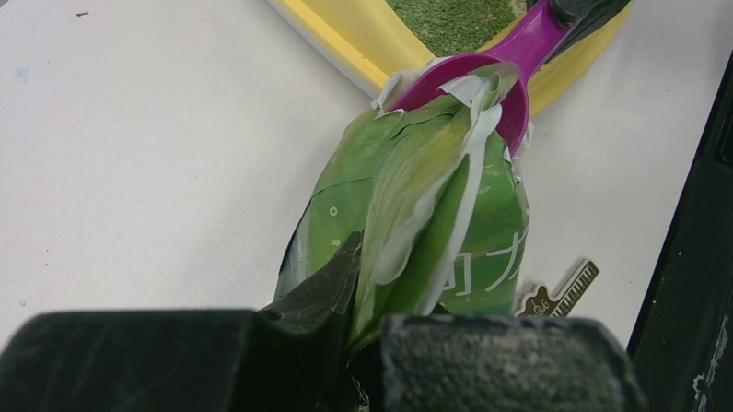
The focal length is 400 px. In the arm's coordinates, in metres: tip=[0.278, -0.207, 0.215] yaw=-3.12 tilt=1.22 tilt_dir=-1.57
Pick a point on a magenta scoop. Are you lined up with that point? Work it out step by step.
Magenta scoop: at (526, 48)
Spot straight below the gripper: (364, 292)
Gap right in the picture ≈ 0.072 m
Gap up in the picture ≈ 0.096 m
Picture right, in the arm's axes = (cos(yaw), sin(yaw)) = (cos(-3.12), sin(-3.12)) = (-1.000, -0.022)
Picture up, in the arm's axes = (-sin(yaw), cos(yaw)) = (0.022, -1.000)
Move = gap right × picture right + gap up × picture up = 0.072 × (-1.000, -0.022) + 0.096 × (0.022, -1.000) = (-0.070, -0.098) m
New position = tip + move = (0.278, -0.207) + (-0.070, -0.098) = (0.208, -0.305) m
Length of the move = √((-0.070)² + (-0.098)²) = 0.120 m
Lined up (within 0.02 m)? 0.120 ≥ 0.02, so no
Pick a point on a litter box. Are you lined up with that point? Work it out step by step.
Litter box: at (328, 1)
Spot straight below the gripper: (364, 292)
Gap right in the picture ≈ -0.035 m
Gap up in the picture ≈ 0.215 m
Picture right, in the arm's axes = (cos(yaw), sin(yaw)) = (cos(-3.12), sin(-3.12)) = (-1.000, -0.022)
Picture up, in the arm's axes = (-sin(yaw), cos(yaw)) = (0.022, -1.000)
Move = gap right × picture right + gap up × picture up = -0.035 × (-1.000, -0.022) + 0.215 × (0.022, -1.000) = (0.040, -0.214) m
New position = tip + move = (0.278, -0.207) + (0.040, -0.214) = (0.318, -0.421) m
Length of the move = √(0.040² + (-0.214)²) = 0.218 m
Lined up (within 0.02 m)? 0.218 ≥ 0.02, so no
